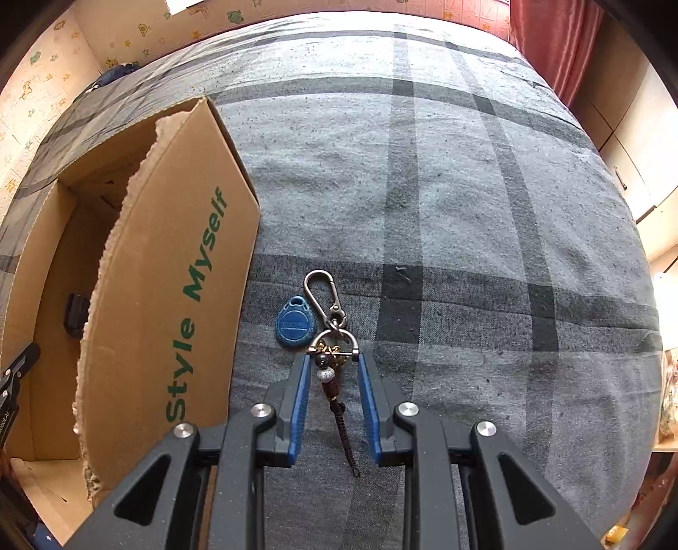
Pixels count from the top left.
Q1. Could you check if the surface at column 370, row 346 is closer to the camera than 4 inches?
A1. No

Q2. In terms of distance to the camera, which is greater: the surface at column 314, row 328 or the surface at column 332, row 82? Tell me briefly.
A2. I think the surface at column 332, row 82.

Q3. What's the camera depth reading for the surface at column 160, row 157, in inches? Tell me briefly.
A3. Close to 3.2 inches.

Q4. Let me know the depth of the surface at column 266, row 207. Report lengths in inches. Tell me briefly.
A4. Looks like 8.1 inches.

Q5. In terms of distance from the camera, does the surface at column 456, row 85 exceed the surface at column 165, row 221?
A5. Yes

